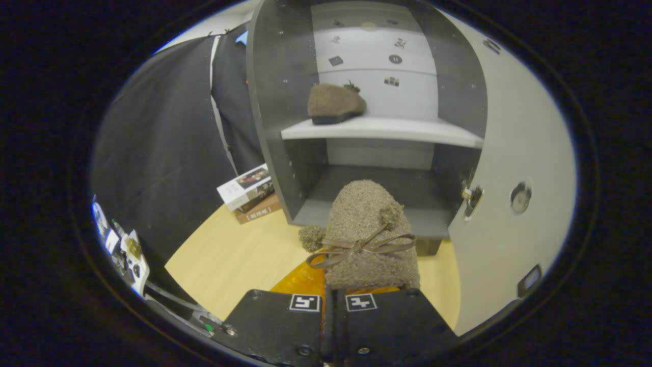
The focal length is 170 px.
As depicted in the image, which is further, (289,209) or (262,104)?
(289,209)

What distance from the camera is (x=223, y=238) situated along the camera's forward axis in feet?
1.587

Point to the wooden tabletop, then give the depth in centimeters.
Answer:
[229, 260], 39.7 centimeters

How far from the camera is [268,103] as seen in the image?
0.752ft

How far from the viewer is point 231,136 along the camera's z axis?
0.863m

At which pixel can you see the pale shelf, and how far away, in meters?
(387, 130), 0.210 meters

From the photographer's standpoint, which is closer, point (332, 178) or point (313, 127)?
point (313, 127)

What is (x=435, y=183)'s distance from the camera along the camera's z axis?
0.418 metres

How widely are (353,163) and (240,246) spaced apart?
0.496 meters

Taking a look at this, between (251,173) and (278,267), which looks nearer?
(278,267)

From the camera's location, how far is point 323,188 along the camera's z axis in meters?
0.463

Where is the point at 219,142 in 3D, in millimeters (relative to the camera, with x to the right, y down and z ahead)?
(-711, -345, 853)

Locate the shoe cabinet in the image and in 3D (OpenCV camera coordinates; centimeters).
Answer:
(277,127), at (-9.7, -12.9, 27.2)

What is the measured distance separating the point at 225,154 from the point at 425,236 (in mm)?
1141

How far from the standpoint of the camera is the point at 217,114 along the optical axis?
780 millimetres

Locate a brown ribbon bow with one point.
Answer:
(364, 247)

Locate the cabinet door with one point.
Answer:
(514,168)

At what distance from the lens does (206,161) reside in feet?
2.654

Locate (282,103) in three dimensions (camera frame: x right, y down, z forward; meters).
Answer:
(-0.091, -0.188, 0.266)

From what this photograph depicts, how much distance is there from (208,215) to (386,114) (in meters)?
1.183

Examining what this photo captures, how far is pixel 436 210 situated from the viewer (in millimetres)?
328

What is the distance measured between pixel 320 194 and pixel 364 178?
14.9cm
